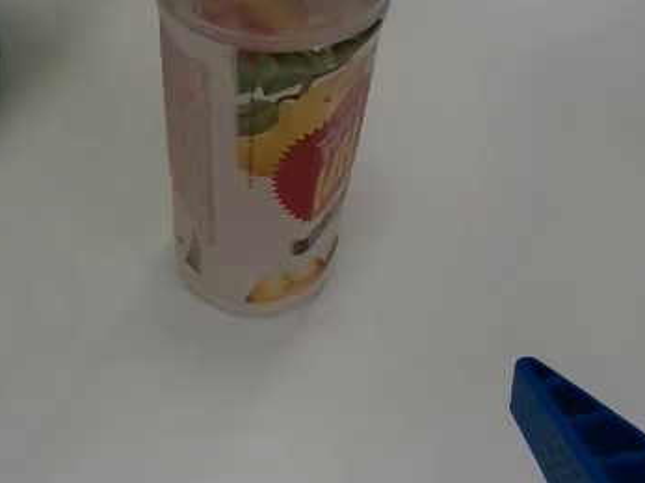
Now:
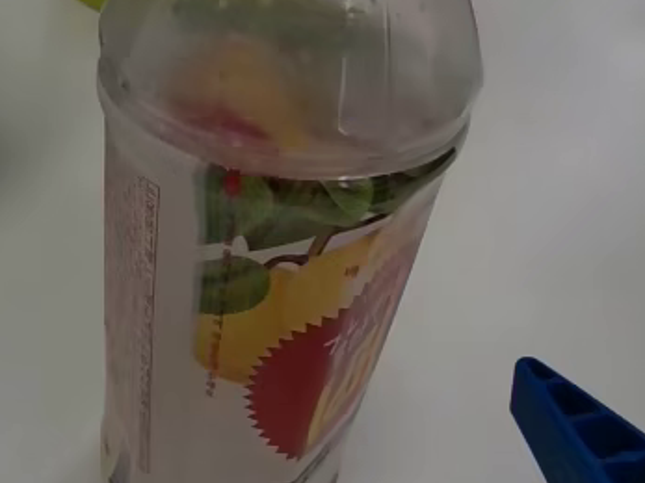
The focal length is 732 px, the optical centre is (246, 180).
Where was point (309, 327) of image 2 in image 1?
[306, 136]
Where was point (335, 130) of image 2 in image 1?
[307, 20]
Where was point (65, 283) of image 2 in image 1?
[120, 135]
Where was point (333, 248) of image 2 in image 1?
[315, 86]
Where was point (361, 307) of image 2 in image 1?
[336, 120]
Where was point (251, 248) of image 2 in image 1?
[266, 93]
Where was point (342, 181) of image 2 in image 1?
[316, 48]
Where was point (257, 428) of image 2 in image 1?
[281, 204]
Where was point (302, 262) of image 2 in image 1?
[297, 98]
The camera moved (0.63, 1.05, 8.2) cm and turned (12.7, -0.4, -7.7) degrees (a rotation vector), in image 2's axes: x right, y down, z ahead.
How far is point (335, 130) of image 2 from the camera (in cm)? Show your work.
Same point in image 1: (307, 20)
Lens distortion: small
Without the rotation = (307, 20) rotated by (-12.7, 0.4, 7.7) degrees = (320, 194)
Shift in y = 194 - 130 = 64 px
Pixels from centre = 194 - 180 = 14 px
Depth = (focal length * move down - pixels from centre * move ahead) / shift = (732 * 1.05 - 14 * 8.2) / 64 = (768.6 - 114.8) / 64 = 653.8 / 64 = 10.2 cm
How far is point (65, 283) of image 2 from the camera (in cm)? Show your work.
Same point in image 1: (120, 135)
Lens distortion: small
Without the rotation = (120, 135) rotated by (-12.7, 0.4, 7.7) degrees = (120, 281)
Shift in x = 120 - 65 = 55 px
Pixels from centre = 120 - 246 = -126 px
Depth = (focal length * move right - pixels from centre * move ahead) / shift = (732 * 0.63 - (-126) * 8.2) / 55 = (461.16 - (-1033.2)) / 55 = 1494.36 / 55 = 27.2 cm
